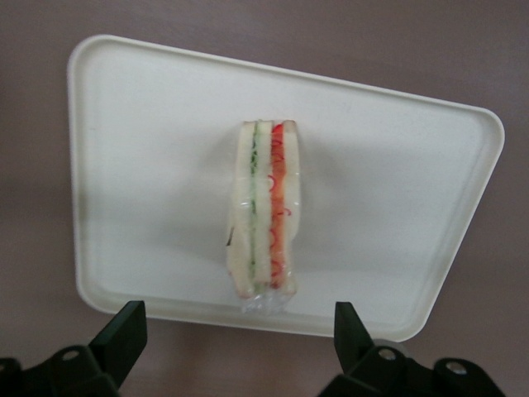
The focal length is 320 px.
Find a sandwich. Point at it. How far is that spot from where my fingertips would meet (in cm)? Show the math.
Where the fingertips would meet: at (242, 305), depth ~ 16.3 cm
Sandwich: at (264, 215), depth ~ 23.6 cm
Ahead = object depth - fingertip depth = 23.6 - 16.3 = 7.3 cm
Right of the fingertips ~ 1.1 cm
Down from the fingertips ~ -4.3 cm
Distance = sqrt(ahead**2 + right**2 + down**2) = sqrt(7.3**2 + 1.1**2 + (-4.3)**2) = 8.5 cm
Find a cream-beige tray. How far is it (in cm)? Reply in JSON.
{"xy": [149, 124], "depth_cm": 28.1}
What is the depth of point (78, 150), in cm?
28.5
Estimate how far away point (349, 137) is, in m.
0.293
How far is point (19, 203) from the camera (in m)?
0.303
